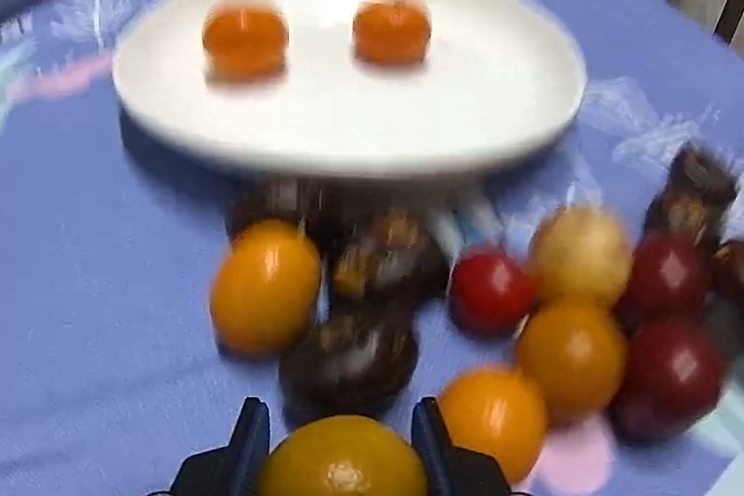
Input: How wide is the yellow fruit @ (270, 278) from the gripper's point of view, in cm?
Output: 3.1 cm
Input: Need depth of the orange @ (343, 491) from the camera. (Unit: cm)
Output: 8.7 cm
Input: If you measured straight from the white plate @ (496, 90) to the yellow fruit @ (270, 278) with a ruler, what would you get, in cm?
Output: 18.4 cm
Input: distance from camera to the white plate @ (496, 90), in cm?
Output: 25.2 cm
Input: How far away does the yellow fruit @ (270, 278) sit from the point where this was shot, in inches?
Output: 5.8 in
